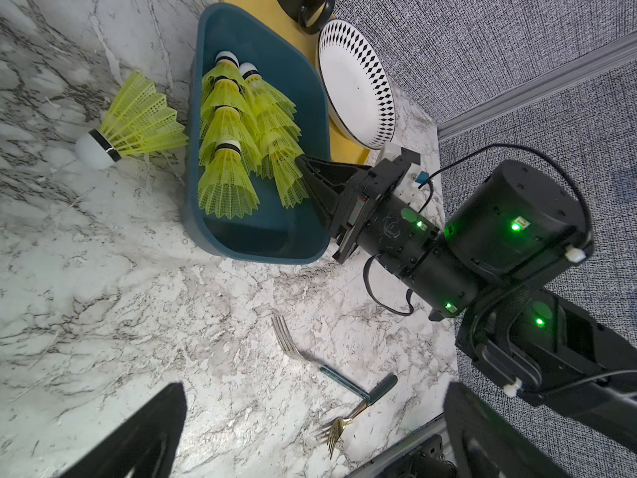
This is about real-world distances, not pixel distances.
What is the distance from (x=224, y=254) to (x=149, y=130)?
11.5cm

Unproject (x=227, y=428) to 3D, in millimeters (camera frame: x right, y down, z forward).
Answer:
(-93, 181, 266)

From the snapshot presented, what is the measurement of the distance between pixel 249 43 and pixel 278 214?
18.5 cm

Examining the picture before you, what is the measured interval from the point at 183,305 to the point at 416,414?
18.84 inches

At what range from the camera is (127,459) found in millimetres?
64

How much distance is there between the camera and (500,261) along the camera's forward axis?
7.06 inches

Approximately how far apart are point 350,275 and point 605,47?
2.439 ft

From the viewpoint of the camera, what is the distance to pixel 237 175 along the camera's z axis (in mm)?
261

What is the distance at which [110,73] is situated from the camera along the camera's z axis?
0.24 metres

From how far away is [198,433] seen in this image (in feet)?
0.81

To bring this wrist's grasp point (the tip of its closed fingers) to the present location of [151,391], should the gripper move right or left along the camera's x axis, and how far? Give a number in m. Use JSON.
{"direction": "left", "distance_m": 0.143}

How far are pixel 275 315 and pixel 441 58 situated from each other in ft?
2.17

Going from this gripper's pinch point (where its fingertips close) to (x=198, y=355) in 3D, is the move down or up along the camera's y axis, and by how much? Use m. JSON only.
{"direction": "down", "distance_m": 0.056}

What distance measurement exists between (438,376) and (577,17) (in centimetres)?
73.9

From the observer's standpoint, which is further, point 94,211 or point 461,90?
point 461,90

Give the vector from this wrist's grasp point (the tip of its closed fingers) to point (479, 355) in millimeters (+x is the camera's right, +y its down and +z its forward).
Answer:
(120, 28, 104)

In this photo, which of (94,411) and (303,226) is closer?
(94,411)

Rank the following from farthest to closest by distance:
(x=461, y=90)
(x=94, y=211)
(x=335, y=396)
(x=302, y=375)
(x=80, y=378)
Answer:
(x=461, y=90)
(x=335, y=396)
(x=302, y=375)
(x=94, y=211)
(x=80, y=378)

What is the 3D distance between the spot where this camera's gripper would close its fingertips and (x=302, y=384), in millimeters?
274

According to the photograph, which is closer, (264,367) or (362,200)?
(362,200)

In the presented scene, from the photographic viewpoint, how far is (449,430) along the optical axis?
0.09 metres

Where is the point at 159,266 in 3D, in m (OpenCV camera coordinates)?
(-0.150, 0.024, 0.245)

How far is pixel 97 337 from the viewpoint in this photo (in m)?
0.21

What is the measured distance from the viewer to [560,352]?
7.23 inches

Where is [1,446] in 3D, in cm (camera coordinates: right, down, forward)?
(-20.9, 12.8, 16.6)

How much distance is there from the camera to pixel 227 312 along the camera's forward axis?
28.5cm

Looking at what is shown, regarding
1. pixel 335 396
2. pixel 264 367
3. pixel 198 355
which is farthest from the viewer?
pixel 335 396
